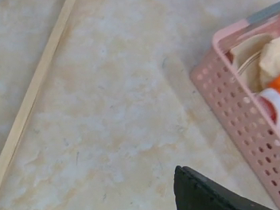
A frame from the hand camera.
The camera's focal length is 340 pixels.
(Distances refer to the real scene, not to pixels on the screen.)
<question>How far is it from the point at (3,206) over to the point at (44,186)?</question>
<answer>Roughly 0.052m</answer>
<question>Distance between the point at (215,117) and the point at (98,197) please</question>
<answer>Roughly 0.201m</answer>
<question>When you look at this picture and think about how far things are from the camera, which would you say is nearer, the point at (215,117) or the point at (73,145)?</question>
<answer>The point at (73,145)</answer>
